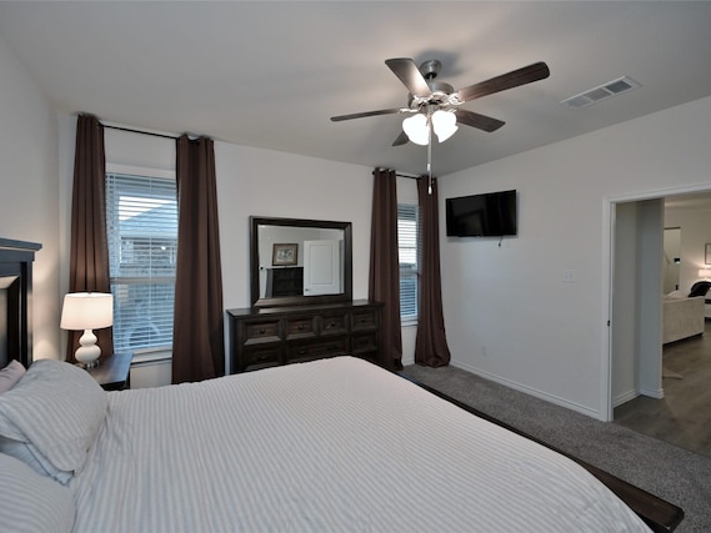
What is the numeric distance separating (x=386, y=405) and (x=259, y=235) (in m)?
2.35

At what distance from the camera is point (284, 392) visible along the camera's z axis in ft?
5.65

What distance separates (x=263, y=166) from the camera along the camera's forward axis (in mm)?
3358

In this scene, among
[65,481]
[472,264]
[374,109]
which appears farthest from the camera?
[472,264]

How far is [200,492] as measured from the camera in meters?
0.97

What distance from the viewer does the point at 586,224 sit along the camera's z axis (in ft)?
10.2

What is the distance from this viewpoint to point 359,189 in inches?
158

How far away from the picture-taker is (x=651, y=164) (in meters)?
2.70

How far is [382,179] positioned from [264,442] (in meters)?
3.44

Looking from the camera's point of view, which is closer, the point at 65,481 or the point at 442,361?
the point at 65,481

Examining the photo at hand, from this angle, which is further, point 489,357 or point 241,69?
point 489,357

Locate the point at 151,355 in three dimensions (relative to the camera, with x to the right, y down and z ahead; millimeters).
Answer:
(-1897, 821, 2871)

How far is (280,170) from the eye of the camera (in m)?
3.46

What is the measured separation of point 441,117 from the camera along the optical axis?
182 centimetres

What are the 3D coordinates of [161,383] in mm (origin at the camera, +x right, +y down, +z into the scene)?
(-1823, 1100, 2906)

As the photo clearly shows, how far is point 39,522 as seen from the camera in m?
0.71

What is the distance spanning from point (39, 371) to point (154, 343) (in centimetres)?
176

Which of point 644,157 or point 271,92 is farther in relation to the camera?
point 644,157

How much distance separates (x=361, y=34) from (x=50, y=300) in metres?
2.80

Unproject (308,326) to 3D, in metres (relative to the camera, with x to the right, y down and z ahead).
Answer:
(-0.49, 0.61, 3.22)

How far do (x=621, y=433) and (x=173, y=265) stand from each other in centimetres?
423

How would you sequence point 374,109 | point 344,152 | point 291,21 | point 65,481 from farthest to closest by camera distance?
point 344,152, point 374,109, point 291,21, point 65,481

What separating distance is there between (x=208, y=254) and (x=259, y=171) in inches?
40.8
